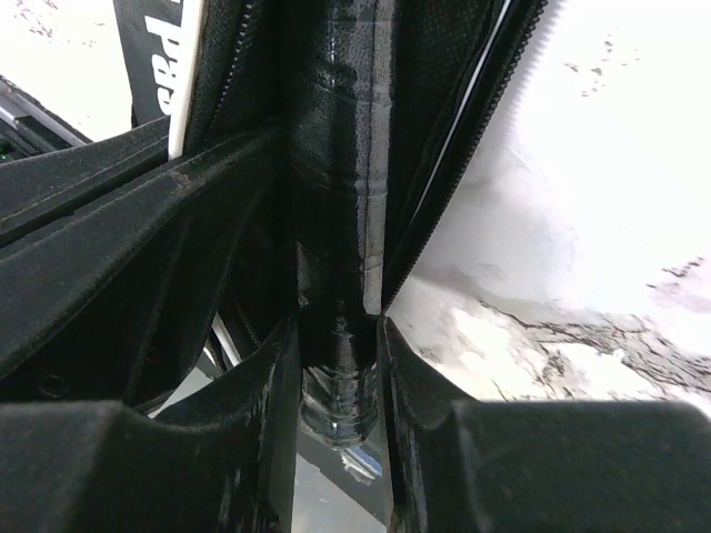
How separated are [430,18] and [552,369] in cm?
11.8

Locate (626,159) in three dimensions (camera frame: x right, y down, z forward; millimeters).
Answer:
(65, -27, 105)

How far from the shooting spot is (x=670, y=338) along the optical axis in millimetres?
122

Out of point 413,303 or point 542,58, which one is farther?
point 413,303

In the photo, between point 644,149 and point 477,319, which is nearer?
point 644,149

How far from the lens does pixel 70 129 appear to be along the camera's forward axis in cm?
26.5

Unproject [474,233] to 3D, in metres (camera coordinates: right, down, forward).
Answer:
(0.038, -0.011, 0.141)

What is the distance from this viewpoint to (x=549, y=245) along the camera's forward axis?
5.05 inches

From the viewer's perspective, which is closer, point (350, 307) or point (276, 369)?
point (276, 369)

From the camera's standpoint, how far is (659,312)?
12.0cm

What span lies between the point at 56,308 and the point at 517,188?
0.113 meters

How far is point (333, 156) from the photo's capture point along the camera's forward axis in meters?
0.099

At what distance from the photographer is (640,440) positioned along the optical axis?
3.2 centimetres

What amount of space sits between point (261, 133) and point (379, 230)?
0.038 metres

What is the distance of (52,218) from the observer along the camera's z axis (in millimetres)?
79

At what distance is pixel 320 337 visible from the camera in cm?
12.8

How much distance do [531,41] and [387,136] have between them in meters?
0.042
